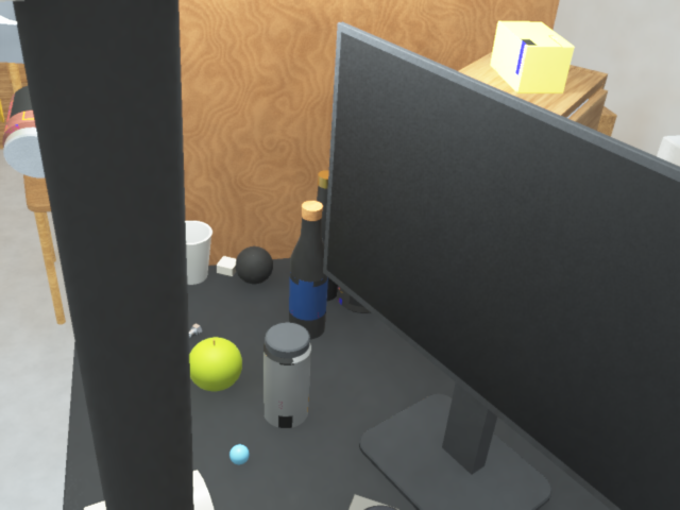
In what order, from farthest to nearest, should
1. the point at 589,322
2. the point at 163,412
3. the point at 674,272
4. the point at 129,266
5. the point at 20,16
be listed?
the point at 589,322 → the point at 674,272 → the point at 163,412 → the point at 129,266 → the point at 20,16

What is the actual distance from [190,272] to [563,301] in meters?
0.712

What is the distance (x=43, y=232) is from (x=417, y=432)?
62.33 inches

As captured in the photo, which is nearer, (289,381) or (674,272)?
(674,272)

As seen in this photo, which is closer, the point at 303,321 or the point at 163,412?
the point at 163,412

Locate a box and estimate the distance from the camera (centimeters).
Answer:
(531, 57), 97.7 centimeters

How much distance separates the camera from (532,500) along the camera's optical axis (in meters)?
0.890

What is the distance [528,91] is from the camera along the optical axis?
3.297ft

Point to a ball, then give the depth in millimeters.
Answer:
(239,454), 908 millimeters

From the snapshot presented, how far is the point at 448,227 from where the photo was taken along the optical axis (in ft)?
2.606

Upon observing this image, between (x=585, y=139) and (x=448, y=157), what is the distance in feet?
0.568

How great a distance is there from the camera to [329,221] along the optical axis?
3.242 feet

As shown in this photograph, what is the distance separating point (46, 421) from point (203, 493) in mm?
1549

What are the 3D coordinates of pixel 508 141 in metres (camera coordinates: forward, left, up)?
(0.688, -0.164, 0.110)

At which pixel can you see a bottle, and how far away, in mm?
(308, 273), 1063 mm

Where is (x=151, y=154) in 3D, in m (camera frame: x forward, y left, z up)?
(0.356, 0.095, 0.051)

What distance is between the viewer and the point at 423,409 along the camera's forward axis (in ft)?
3.313

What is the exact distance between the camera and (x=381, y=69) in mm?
804

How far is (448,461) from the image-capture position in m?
0.934

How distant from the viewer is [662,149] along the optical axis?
1.758m
